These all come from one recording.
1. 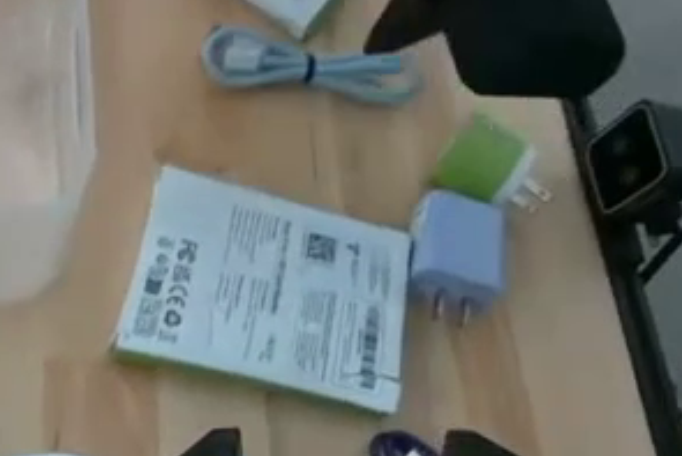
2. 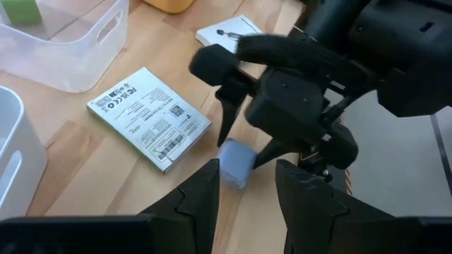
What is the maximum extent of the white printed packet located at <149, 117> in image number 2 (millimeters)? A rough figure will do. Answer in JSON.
{"answer_mm": 114}
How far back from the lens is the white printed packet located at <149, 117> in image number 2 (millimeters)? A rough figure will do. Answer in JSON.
{"answer_mm": 253}
